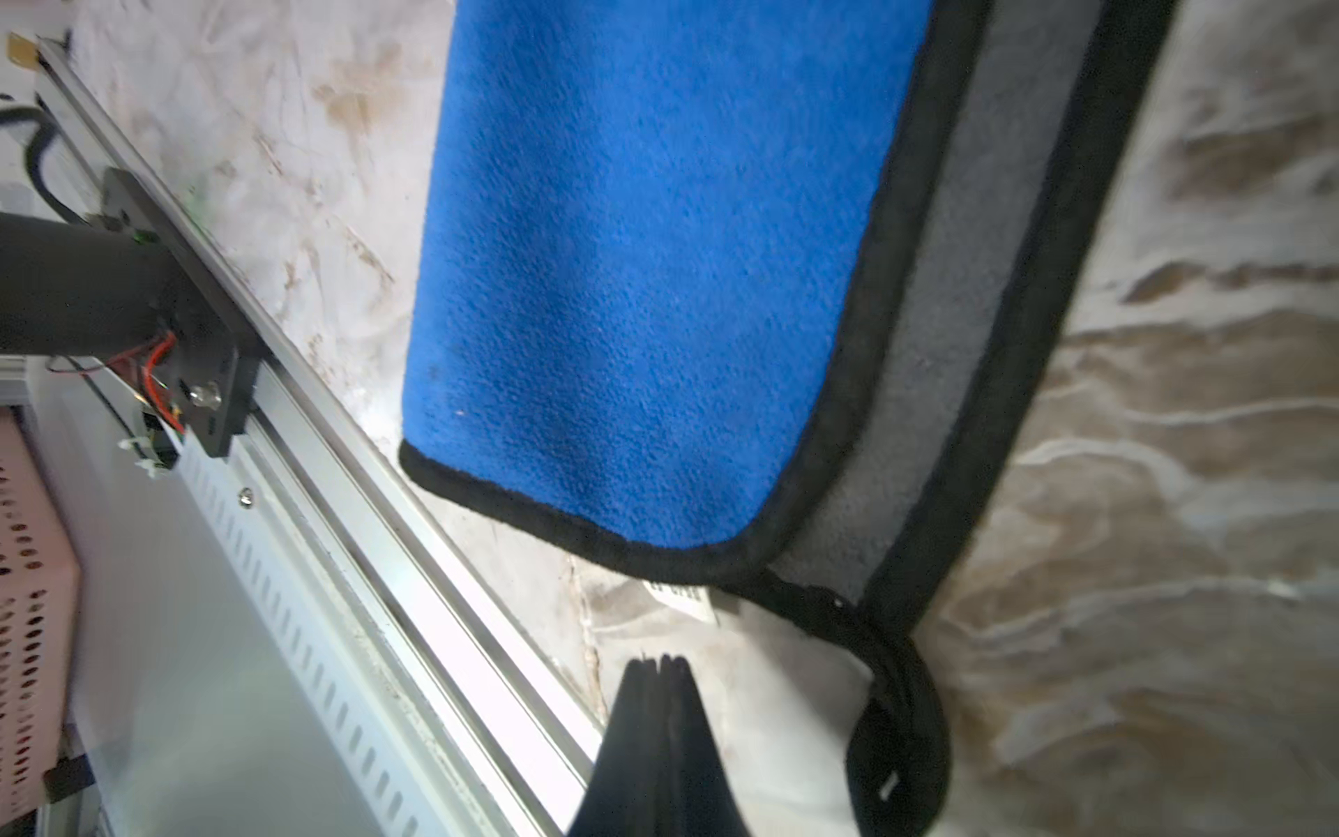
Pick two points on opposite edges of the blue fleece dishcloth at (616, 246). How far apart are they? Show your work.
Actual size ~ 10.3 cm
Edges: (426, 218), (848, 281)
Size in the image = sqrt((848 - 426)**2 + (281 - 218)**2) = 427 px
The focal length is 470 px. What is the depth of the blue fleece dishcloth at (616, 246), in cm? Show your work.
Distance from the camera = focal length * actual size / size in the image = 470 * 10.3 / 427 = 11.3 cm
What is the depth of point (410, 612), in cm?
18.6
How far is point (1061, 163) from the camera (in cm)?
8.3
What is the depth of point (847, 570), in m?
0.104
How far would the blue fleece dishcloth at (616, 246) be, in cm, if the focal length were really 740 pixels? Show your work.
Distance from the camera = focal length * actual size / size in the image = 740 * 10.3 / 427 = 17.9 cm
